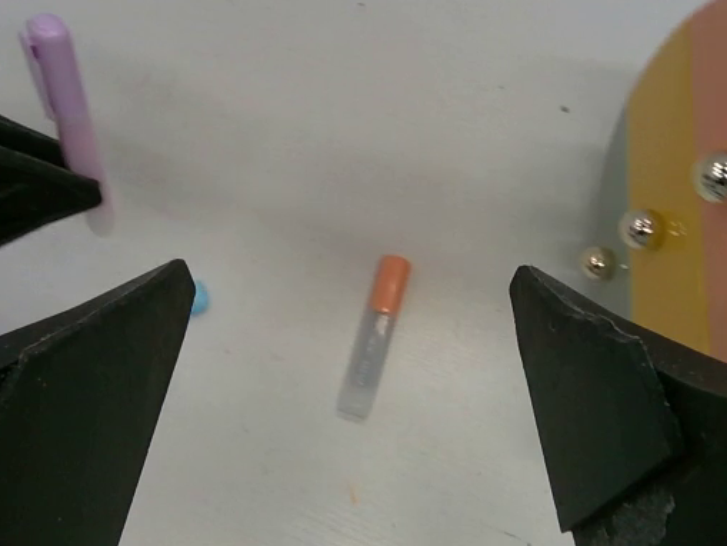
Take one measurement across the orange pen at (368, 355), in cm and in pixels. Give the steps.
Physical size ≈ 12.1 cm
Edges: (351, 417), (398, 257)
Size in the image = √((398 − 351)² + (417 − 257)²) = 167 px
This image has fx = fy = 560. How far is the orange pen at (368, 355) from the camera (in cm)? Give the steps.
Depth = focal length × physical size / size in the image = 560 × 12.1 / 167 = 40.6 cm
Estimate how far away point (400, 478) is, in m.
0.386
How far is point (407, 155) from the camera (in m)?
0.465
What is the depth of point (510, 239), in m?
0.436
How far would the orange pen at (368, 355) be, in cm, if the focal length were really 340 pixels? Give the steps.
Depth = focal length × physical size / size in the image = 340 × 12.1 / 167 = 24.6 cm
